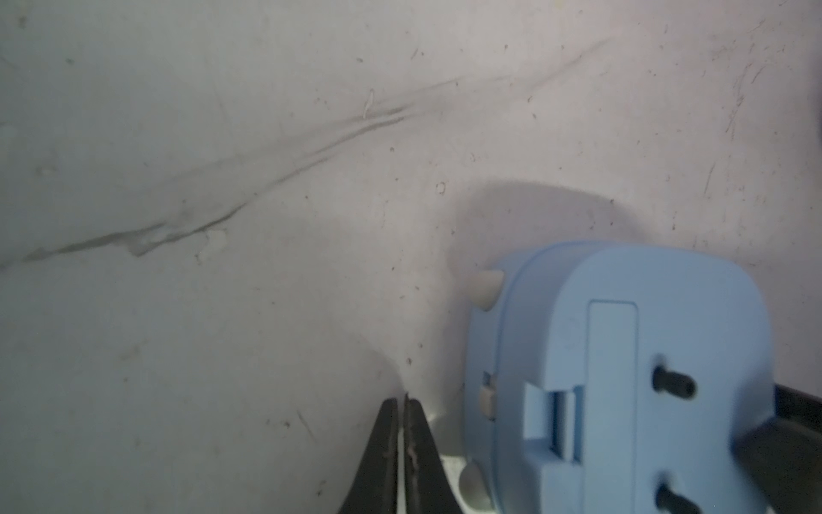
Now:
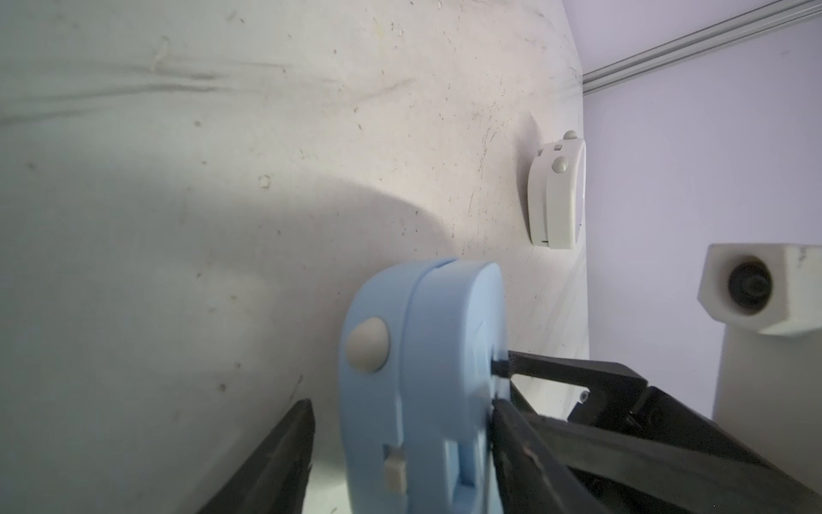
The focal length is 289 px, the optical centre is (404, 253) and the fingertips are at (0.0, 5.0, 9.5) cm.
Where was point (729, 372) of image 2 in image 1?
out of view
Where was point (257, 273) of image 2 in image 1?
[435, 268]
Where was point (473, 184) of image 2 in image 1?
[715, 152]
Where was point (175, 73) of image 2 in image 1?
[377, 114]
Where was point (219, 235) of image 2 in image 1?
[407, 236]
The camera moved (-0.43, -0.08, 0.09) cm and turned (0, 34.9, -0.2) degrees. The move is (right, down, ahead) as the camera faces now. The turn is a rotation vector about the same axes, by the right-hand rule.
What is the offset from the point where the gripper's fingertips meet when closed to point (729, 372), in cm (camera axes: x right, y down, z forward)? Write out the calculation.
In image 1: out of view, so can't triangulate
Depth by eye: about 12.3 cm
Right of the camera: about 13.9 cm
Down from the camera: about 4.8 cm
Offset = (right, down, depth) - fingertips = (13.9, 4.8, 12.3) - (0.0, 5.0, 9.5) = (13.9, -0.2, 2.8) cm
Between the fingers? no
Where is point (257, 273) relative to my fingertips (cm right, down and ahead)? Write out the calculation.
In image 1: (435, 268)
Lens distortion: small
Corrected for the turn = (435, 268) rotated by (0, -34.9, 0.2) degrees = (245, 270)
Disparity in x = 245 - 257 = -12 px
Pixels from centre = 245 - 404 = -159 px
Depth = (focal length * move right - pixels from centre * move ahead) / disparity = (289 * (-0.43) - (-159) * 0.09) / (-12) = (-124.27 - (-14.31)) / (-12) = -109.96 / (-12) = 9.2 cm
Right of the camera = (x - centre x) * depth / focal length = (257 - 404) * 9.2 / 289 = -4.7 cm
Down from the camera = (y - centre y) * depth / focal length = (273 - 253) * 9.2 / 289 = 0.6 cm
Offset = (right, down, depth) - fingertips = (-4.7, 0.6, 9.2) - (0.0, 5.0, 9.5) = (-4.7, -4.4, -0.3) cm
Between the fingers? no
